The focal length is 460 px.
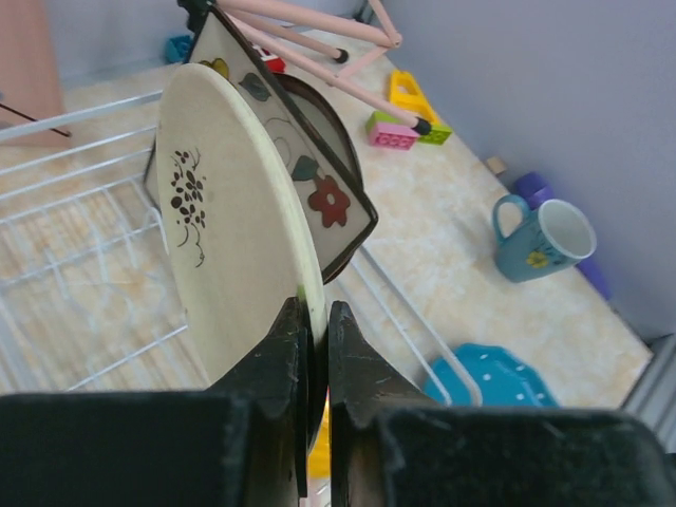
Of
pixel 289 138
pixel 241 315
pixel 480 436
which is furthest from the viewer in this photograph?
pixel 289 138

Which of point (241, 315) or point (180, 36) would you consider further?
point (180, 36)

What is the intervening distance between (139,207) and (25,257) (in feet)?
0.388

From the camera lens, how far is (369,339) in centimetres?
51.4

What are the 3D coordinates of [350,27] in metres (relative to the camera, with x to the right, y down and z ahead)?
(0.014, -0.271, 0.548)

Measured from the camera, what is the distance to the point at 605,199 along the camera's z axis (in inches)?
26.97

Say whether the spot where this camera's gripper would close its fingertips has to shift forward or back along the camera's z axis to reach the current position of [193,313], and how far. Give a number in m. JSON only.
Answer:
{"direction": "forward", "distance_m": 0.078}

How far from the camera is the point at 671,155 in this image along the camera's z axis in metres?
0.602

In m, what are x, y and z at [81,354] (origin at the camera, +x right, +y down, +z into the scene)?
(-0.231, 0.091, 0.400)

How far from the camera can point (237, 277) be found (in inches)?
7.58

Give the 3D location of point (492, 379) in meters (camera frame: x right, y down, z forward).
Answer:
(0.179, 0.147, 0.536)

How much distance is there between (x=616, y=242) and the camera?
703 millimetres

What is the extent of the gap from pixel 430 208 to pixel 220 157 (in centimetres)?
50.2

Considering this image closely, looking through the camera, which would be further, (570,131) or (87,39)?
(570,131)

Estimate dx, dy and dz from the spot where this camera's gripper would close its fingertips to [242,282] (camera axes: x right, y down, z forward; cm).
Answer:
(-3.3, -0.7, 4.0)

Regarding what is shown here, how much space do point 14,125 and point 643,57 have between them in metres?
0.722

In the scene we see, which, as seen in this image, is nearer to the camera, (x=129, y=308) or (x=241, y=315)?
(x=241, y=315)

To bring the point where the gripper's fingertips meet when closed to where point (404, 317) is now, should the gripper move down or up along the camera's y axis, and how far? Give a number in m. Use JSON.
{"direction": "down", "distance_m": 0.056}

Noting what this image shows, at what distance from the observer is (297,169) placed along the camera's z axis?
0.335m

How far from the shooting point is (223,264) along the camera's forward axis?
0.198 m

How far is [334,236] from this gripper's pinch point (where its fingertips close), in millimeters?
179

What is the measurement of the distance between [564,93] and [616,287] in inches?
12.42

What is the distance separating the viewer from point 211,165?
180 millimetres

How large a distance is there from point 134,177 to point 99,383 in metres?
0.225

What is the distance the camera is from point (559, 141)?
0.693 m

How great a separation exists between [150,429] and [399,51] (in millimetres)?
873

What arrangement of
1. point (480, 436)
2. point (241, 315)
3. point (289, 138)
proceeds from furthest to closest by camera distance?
point (289, 138) > point (241, 315) > point (480, 436)
